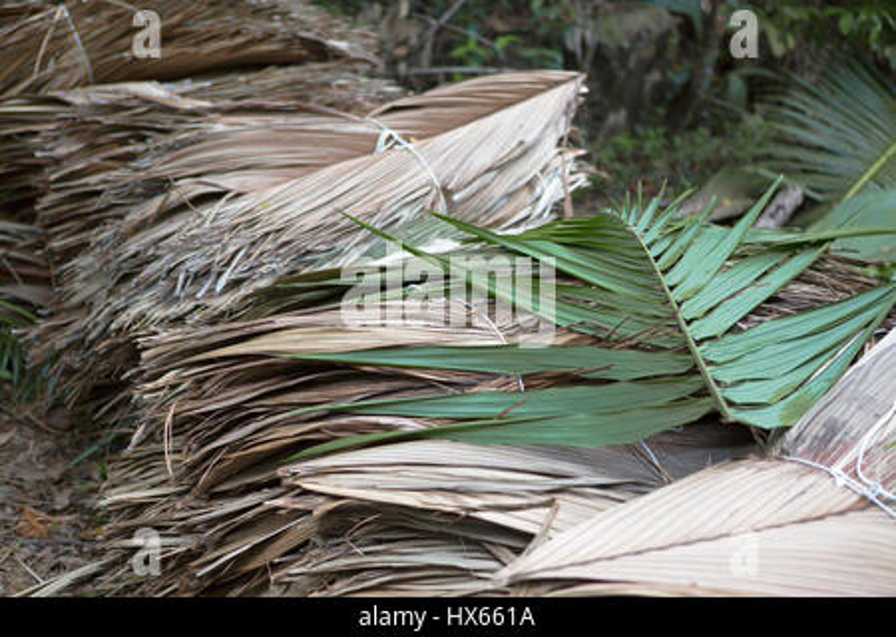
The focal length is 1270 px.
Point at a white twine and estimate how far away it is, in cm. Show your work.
Position in the image: (405, 144)
Edges: (369, 116), (447, 213)
Size in the image = √((447 - 369)² + (213 - 116)²) = 124 px
Actual size ≈ 23.9 cm
Depth = focal length · actual size / size in the image = 1270 · 23.9 / 124 = 244.8 cm
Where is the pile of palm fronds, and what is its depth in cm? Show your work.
Position in the image: (271, 190)
Edges: (48, 249), (574, 106)
Size in the image = √((574 - 48)² + (249 - 106)²) = 545 px
Actual size ≈ 102.2 cm
Depth = focal length · actual size / size in the image = 1270 · 102.2 / 545 = 238.2 cm
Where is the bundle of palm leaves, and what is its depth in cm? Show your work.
Position in the image: (472, 407)
Edges: (114, 508), (891, 287)
Size in the image = √((891 - 114)² + (508 - 287)²) = 808 px
Actual size ≈ 117.7 cm
Depth = focal length · actual size / size in the image = 1270 · 117.7 / 808 = 185.0 cm
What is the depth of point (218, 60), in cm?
272.5
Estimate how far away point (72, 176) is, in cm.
243.6
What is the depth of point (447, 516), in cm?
172.0
